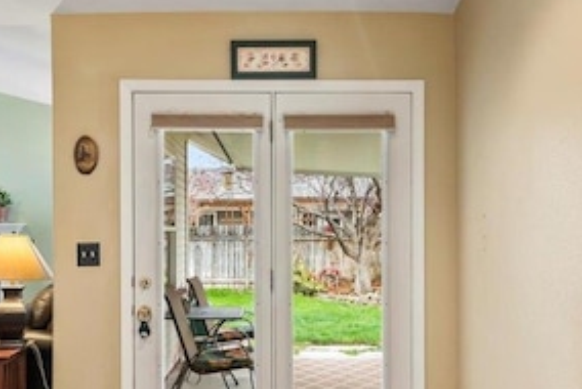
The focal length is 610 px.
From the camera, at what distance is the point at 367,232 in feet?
10.9

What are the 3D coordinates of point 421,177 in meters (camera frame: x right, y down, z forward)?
(0.70, -0.08, 3.32)

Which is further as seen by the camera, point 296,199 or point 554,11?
point 296,199

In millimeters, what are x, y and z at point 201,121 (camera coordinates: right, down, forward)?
(-478, -377, 3287)

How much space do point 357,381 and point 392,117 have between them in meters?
1.45

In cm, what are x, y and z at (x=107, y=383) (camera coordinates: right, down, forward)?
(-99, 103, 318)

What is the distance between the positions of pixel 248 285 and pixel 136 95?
1.19 metres

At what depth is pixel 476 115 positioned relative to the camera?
2.98 metres

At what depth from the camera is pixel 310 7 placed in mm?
3345

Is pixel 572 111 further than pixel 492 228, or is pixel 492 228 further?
pixel 492 228

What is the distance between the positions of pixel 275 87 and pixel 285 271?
0.99 m

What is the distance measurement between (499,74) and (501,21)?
215 mm

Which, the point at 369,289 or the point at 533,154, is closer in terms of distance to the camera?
the point at 533,154

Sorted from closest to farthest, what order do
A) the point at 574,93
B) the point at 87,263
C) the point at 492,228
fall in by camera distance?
the point at 574,93, the point at 492,228, the point at 87,263

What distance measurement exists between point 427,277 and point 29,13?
260 centimetres

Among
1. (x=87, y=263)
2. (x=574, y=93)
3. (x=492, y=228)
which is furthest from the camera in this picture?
(x=87, y=263)

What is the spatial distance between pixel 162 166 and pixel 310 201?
2.68 ft

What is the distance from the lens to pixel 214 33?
3.37m

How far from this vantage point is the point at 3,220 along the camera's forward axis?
23.7 feet

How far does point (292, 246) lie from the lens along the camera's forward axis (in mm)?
3303

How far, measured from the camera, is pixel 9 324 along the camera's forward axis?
3.71 metres

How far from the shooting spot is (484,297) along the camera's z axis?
2805 mm

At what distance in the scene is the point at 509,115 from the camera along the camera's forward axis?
8.35 ft
